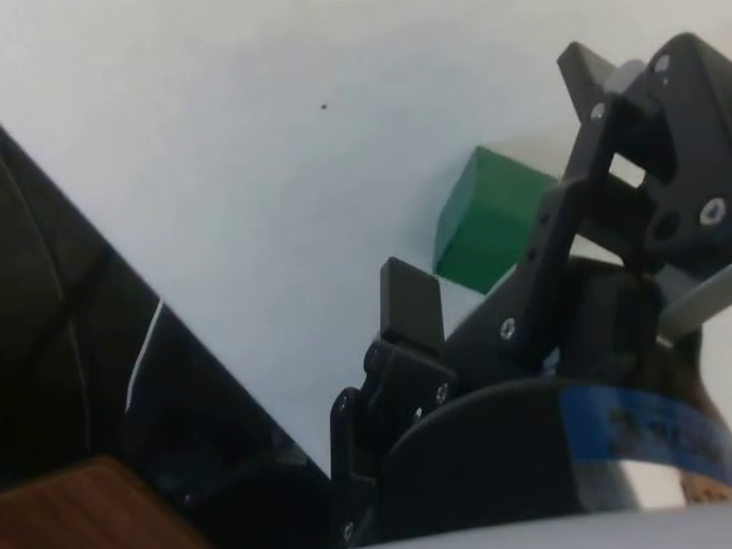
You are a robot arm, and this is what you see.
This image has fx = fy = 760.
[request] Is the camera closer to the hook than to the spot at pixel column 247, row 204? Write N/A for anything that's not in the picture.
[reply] N/A
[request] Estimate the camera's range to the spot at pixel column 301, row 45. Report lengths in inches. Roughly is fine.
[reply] Maybe 14 inches.
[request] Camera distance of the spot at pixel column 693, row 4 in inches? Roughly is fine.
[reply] The spot at pixel column 693, row 4 sits about 13 inches away.
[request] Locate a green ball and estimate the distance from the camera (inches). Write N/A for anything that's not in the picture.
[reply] N/A
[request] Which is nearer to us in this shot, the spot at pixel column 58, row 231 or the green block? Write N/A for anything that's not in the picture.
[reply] Pretty sure it's the green block.
